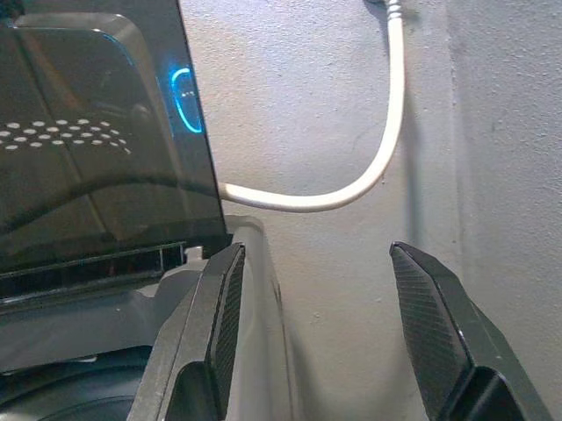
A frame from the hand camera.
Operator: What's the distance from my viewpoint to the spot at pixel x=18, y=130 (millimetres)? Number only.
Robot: 321
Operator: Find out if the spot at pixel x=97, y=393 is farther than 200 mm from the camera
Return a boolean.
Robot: true
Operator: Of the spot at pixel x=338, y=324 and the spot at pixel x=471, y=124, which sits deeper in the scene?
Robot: spot at pixel x=338, y=324
